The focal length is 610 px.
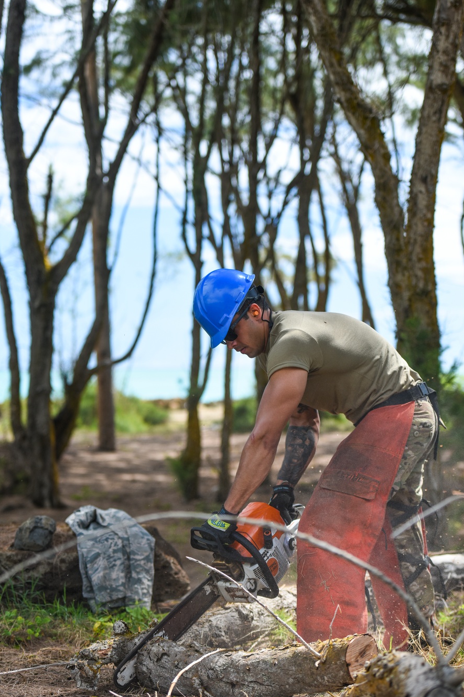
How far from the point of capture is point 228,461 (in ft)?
25.0

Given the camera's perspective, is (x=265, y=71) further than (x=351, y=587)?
Yes

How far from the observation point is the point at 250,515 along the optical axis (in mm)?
2739

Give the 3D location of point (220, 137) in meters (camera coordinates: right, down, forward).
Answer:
(-0.14, -2.64, 7.76)

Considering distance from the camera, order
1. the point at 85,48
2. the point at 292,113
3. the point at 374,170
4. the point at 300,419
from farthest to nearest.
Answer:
the point at 292,113 > the point at 85,48 > the point at 374,170 > the point at 300,419

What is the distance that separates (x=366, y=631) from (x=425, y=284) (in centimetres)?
261

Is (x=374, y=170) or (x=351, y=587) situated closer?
(x=351, y=587)

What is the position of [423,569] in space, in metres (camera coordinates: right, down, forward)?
(1.02, 1.17, 3.21)

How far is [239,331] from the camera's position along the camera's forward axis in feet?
9.92

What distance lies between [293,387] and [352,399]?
52 centimetres

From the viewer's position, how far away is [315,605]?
9.06 feet

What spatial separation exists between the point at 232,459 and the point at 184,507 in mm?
3042

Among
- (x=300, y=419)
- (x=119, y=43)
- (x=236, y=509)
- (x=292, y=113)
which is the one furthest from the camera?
(x=292, y=113)

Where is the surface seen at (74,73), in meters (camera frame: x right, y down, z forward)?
(-1.64, -2.86, 6.50)

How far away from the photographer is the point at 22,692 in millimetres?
2669

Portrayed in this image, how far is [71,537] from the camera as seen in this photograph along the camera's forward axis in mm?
4107

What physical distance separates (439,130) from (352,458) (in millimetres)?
2743

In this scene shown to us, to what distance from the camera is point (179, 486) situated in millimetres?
7931

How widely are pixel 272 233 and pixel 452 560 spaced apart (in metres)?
5.07

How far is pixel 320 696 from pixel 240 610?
852mm

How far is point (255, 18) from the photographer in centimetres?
701

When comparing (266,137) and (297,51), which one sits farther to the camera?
(266,137)

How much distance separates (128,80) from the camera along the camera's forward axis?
973 centimetres
